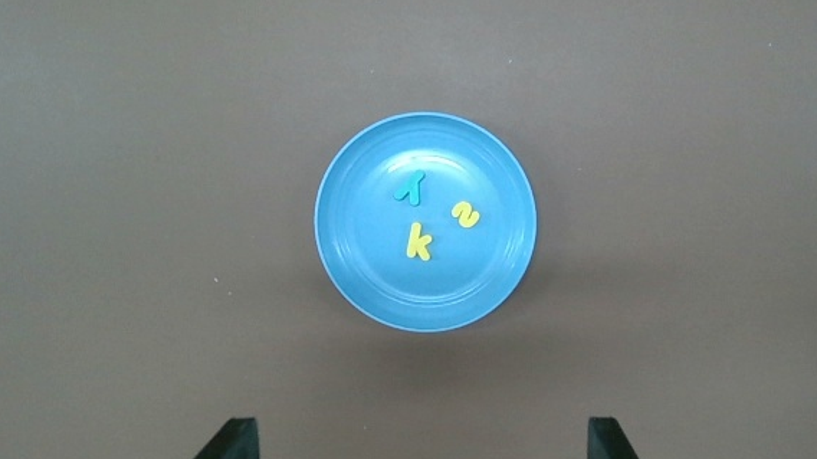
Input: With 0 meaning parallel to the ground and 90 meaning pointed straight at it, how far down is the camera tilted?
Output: 81 degrees
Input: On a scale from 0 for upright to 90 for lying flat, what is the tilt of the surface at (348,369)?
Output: 90 degrees
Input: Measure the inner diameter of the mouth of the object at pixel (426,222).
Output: 186 millimetres
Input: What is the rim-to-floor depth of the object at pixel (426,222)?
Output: 18 millimetres
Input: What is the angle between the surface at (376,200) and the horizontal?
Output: 3 degrees
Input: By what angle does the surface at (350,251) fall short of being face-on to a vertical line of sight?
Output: 25 degrees
